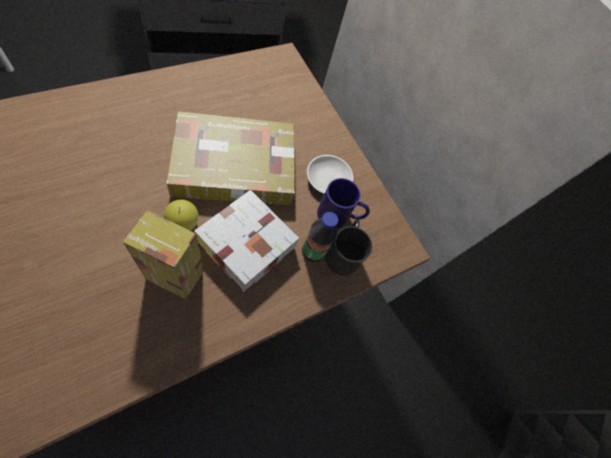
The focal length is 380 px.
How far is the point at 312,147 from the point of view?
0.990 meters

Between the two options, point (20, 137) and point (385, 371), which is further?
point (385, 371)

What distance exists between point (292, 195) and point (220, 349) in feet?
1.188

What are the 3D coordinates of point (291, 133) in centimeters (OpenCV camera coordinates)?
(-3.4, -23.1, 92.5)

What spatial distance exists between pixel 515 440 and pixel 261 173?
137.7cm

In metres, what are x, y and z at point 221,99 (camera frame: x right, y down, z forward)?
(-0.223, -0.341, 1.003)

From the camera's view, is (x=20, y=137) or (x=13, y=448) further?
(x=20, y=137)

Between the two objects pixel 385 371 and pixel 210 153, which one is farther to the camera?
pixel 385 371

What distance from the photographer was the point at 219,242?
77.0 centimetres

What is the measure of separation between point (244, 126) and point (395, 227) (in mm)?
438

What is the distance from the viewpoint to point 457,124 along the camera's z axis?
922 mm

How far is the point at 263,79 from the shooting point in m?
1.062

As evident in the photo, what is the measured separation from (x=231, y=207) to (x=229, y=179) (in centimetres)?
7.0

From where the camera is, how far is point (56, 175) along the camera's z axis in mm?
828

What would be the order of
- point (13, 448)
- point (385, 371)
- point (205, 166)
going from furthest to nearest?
point (385, 371) → point (205, 166) → point (13, 448)

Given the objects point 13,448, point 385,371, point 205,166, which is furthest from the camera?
point 385,371

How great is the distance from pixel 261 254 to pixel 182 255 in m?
0.198

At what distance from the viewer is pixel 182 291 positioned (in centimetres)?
71.5

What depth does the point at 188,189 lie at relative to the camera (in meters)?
0.830

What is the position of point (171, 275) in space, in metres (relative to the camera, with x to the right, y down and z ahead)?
(-0.229, 0.080, 0.650)

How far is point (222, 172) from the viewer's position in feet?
2.765

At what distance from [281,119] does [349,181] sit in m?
0.299

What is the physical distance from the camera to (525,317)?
1.651 meters
